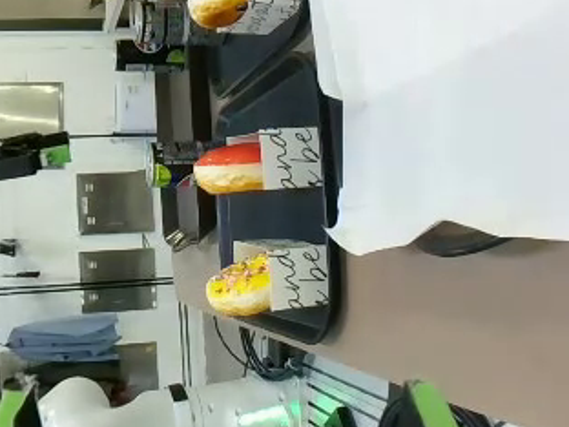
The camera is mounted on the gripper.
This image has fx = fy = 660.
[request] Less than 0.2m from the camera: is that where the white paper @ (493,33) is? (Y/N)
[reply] N.
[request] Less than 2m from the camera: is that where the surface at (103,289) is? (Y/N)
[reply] N.
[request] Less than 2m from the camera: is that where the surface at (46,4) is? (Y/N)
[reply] N.
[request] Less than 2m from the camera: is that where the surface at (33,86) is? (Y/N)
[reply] N.
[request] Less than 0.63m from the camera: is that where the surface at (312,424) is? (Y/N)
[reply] N.
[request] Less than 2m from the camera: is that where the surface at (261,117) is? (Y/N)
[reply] Y.
